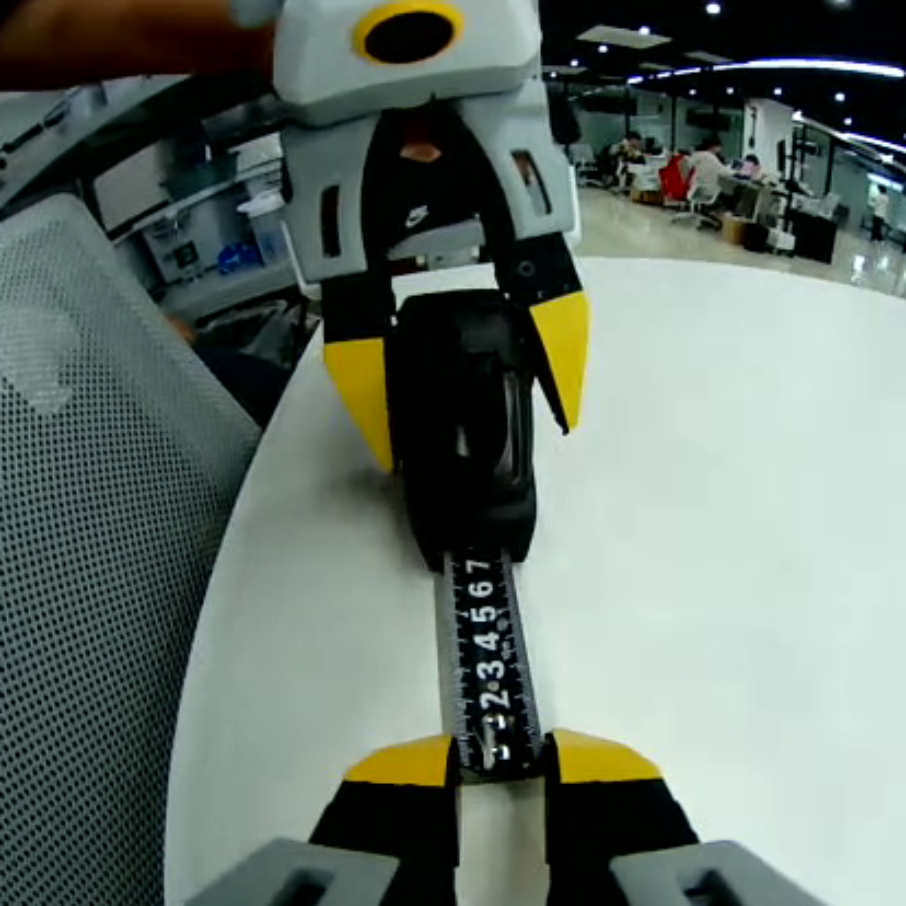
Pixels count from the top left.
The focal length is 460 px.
Could a parallel gripper set to 5.6 cm close around the tape measure located at x=495, y=732? Write 1 for yes and 0 for no.
1

Distance of the tape measure located at x=495, y=732 from the lens?
Approximately 12 cm.

